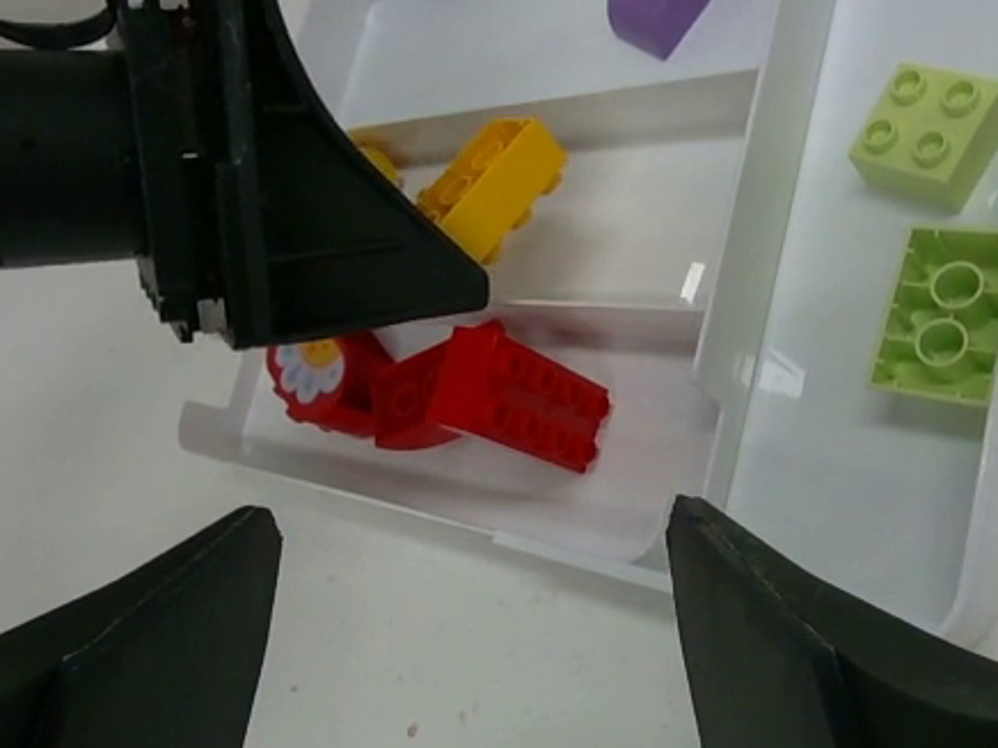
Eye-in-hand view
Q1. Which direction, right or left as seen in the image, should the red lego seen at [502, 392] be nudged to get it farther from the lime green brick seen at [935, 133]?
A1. Left.

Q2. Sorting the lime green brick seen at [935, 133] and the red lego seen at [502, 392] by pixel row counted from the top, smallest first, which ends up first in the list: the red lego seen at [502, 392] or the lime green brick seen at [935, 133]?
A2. The lime green brick.

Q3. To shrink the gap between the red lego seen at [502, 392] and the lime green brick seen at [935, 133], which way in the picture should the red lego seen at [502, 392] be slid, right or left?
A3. Right.

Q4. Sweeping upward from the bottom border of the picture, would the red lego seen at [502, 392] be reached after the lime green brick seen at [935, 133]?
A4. No.

